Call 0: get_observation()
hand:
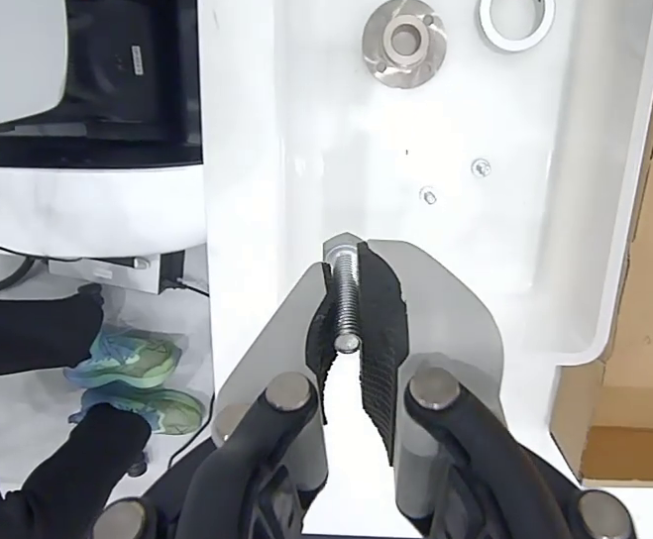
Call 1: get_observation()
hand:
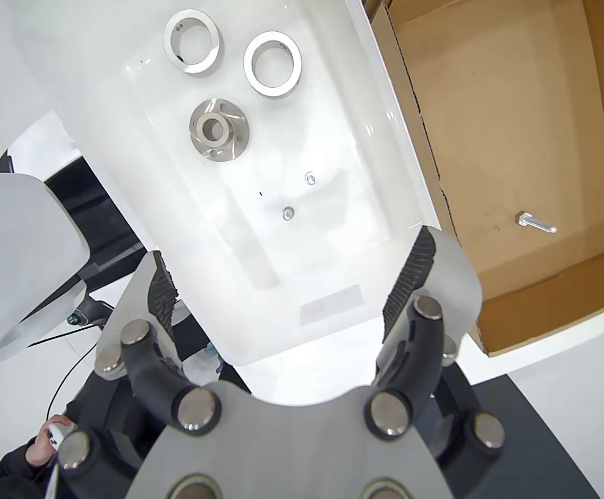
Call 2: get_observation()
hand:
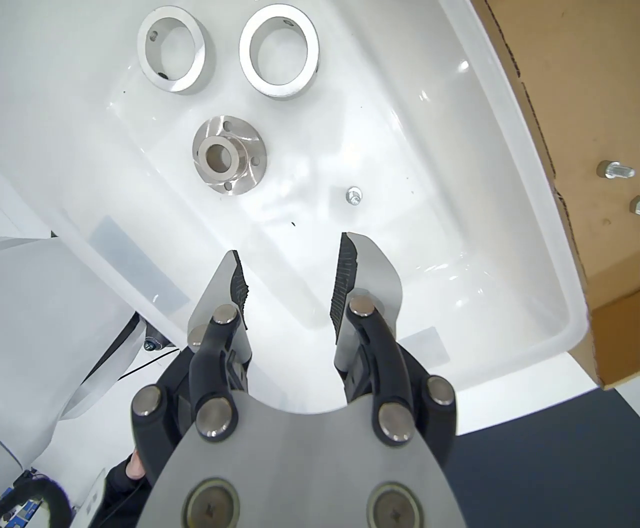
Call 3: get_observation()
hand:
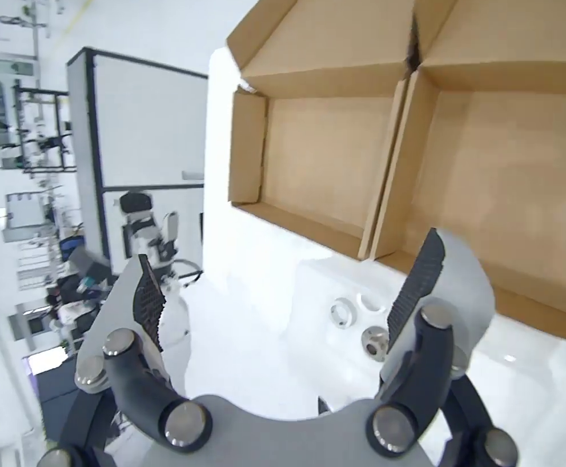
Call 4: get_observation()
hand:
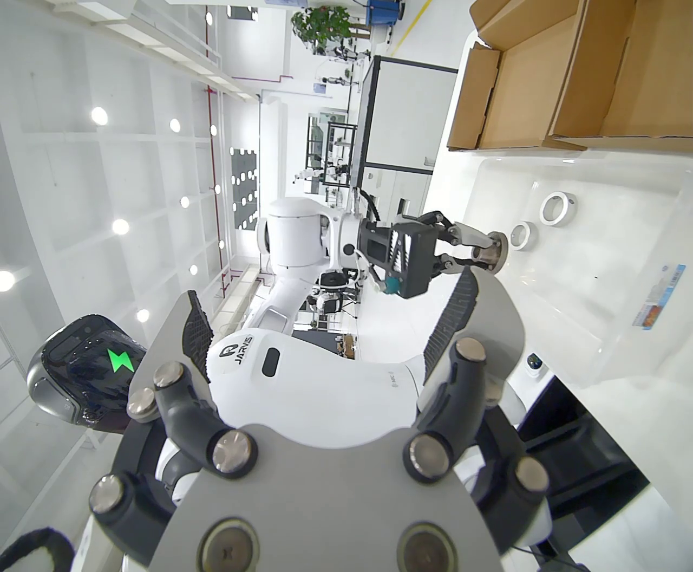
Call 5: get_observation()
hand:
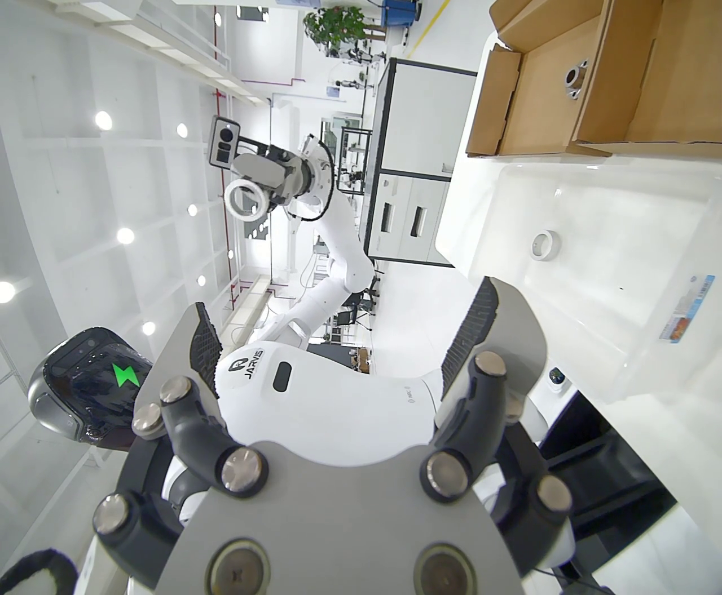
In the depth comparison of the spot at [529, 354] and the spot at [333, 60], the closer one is the spot at [529, 354].
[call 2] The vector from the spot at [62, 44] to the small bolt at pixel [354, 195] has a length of 25.4 centimetres.
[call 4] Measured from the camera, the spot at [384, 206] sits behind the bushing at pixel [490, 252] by 78.7 centimetres.
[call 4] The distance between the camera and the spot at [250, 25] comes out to 513.2 centimetres.
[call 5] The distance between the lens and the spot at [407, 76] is 87.5 centimetres.
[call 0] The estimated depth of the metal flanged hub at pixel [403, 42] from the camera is 30.5 centimetres.
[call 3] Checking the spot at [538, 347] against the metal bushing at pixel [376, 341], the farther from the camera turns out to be the metal bushing at pixel [376, 341].
